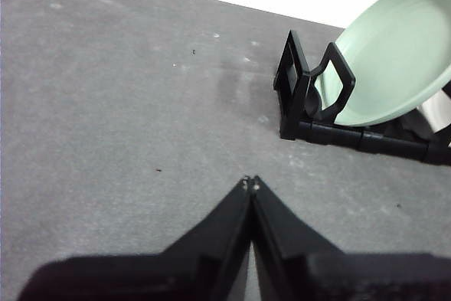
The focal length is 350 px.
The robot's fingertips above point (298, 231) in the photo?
Yes.
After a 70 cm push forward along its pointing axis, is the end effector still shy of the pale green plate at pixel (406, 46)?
no
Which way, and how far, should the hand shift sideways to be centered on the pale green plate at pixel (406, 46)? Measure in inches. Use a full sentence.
In the left-right direction, the pale green plate at pixel (406, 46) is displaced from the claw by 6.7 in right.
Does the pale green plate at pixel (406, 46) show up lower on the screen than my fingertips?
No.
